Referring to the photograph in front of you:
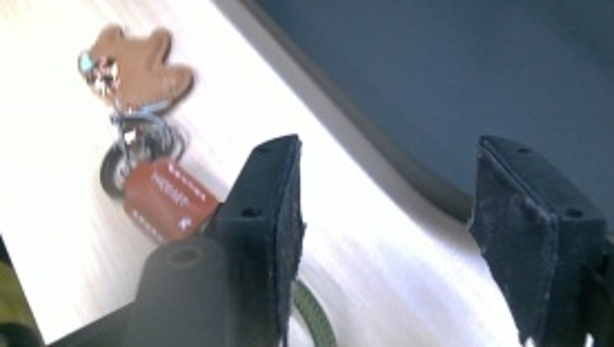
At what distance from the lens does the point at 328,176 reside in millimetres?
180

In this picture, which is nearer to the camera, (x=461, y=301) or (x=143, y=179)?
(x=461, y=301)

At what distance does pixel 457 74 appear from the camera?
0.182 m

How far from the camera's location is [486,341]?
150 millimetres

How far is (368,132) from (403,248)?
44 millimetres

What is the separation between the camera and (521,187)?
7.9 centimetres

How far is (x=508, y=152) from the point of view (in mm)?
91

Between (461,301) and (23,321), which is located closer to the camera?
(461,301)

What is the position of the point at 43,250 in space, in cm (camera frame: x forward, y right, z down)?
(19.2, -9.9, 2.9)

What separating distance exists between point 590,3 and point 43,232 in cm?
23.3

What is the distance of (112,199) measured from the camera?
19.4 cm

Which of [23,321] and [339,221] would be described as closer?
[339,221]

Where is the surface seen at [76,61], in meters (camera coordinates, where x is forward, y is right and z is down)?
(0.224, -0.104, -0.051)

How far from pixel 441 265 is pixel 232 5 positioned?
0.145 m

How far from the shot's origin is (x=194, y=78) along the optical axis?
208mm

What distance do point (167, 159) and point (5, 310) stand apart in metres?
0.131

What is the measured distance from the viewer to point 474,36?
0.610 feet

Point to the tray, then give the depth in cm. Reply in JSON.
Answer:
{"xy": [499, 23], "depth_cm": 18.6}
